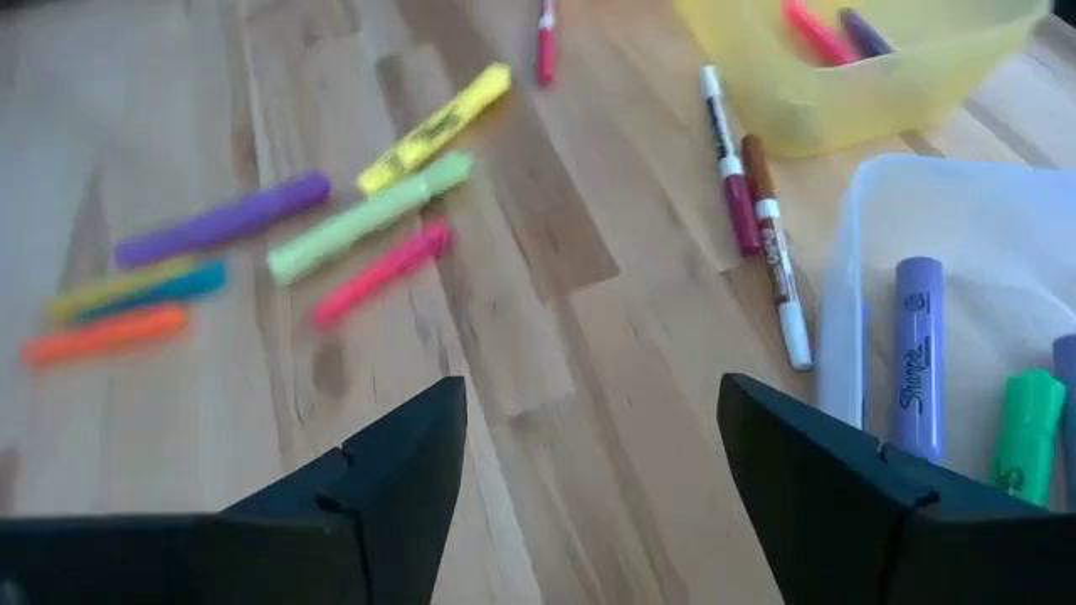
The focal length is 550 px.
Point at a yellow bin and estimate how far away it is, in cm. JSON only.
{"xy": [816, 110], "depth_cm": 26.1}
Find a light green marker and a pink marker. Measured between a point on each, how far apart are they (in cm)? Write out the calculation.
Light green marker: at (293, 259), depth ≈ 28.4 cm
Pink marker: at (431, 242), depth ≈ 29.0 cm
Gap in the image plane ≈ 7.2 cm
Depth gap = 29.0 − 28.4 = 0.6 cm
Straight-line distance = √(gap in the image plane² + depth gap²) = √(7.2² + 0.6²) = 7.2 cm
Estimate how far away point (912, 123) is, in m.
0.291
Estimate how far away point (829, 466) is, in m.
0.070
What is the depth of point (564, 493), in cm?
22.8
